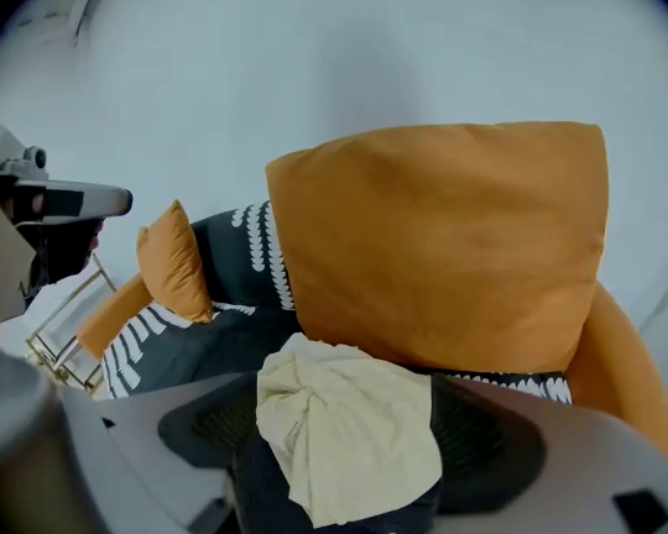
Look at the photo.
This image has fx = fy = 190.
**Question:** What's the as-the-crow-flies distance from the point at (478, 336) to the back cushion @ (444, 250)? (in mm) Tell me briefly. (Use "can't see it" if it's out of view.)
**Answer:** Somewhere around 118 mm.

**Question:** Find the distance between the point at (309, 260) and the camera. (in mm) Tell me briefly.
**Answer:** The depth is 288 mm.

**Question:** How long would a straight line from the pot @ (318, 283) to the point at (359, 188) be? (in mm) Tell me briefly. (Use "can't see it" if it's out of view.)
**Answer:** can't see it

